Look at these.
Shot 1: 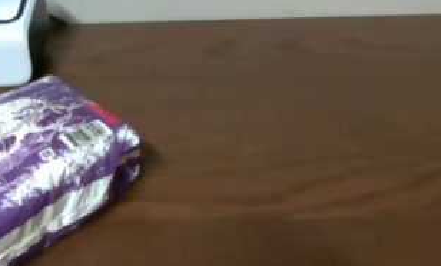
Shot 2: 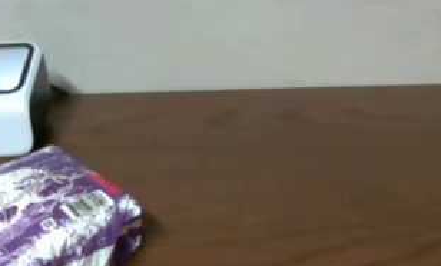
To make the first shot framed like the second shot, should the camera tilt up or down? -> up
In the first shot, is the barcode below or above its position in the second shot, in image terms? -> above
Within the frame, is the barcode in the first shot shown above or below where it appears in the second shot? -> above
